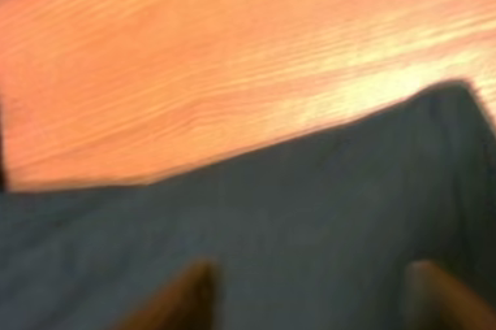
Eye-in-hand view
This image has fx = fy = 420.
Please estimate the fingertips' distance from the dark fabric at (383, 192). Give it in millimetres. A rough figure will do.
172
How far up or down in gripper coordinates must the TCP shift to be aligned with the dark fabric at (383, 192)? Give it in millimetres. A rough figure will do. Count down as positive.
74
